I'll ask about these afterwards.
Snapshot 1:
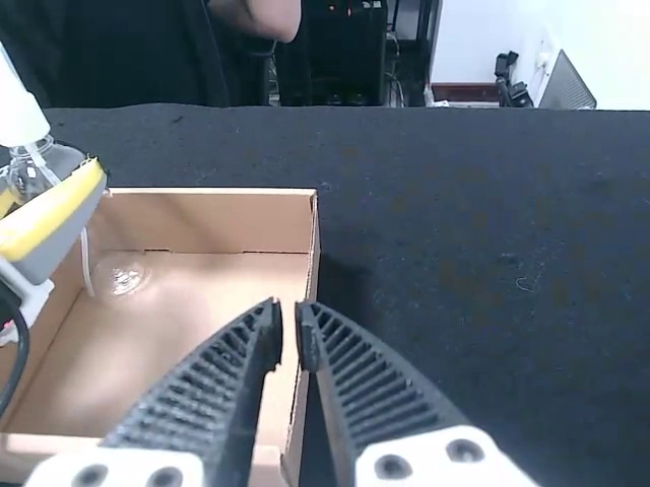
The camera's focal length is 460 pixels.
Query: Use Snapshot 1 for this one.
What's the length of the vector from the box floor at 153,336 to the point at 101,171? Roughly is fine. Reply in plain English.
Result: Best guess: 9 cm.
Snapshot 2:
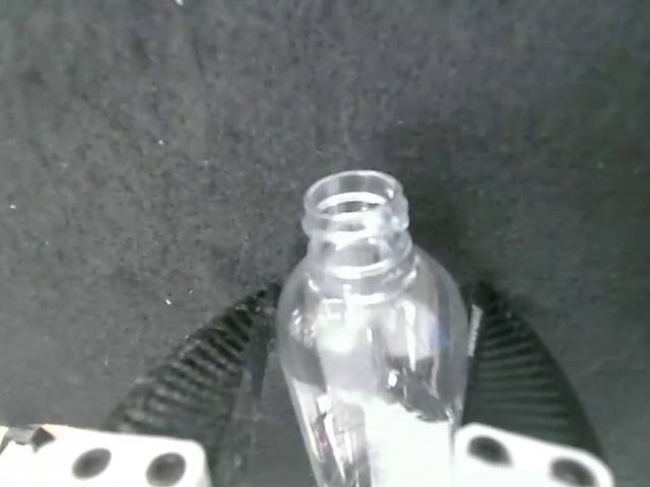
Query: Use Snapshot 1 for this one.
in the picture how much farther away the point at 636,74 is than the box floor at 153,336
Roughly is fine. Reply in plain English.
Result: 53 cm, approximately.
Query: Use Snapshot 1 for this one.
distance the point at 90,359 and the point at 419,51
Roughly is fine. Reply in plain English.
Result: It's about 172 cm.
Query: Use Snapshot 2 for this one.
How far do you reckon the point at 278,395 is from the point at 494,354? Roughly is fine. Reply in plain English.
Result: Straight line: 7 cm.
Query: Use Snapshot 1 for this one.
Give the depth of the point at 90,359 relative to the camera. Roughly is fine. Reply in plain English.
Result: About 25 cm.
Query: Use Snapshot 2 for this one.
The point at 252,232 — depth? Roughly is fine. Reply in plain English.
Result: About 12 cm.
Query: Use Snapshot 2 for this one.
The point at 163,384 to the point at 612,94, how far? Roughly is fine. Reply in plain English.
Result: Best guess: 10 cm.
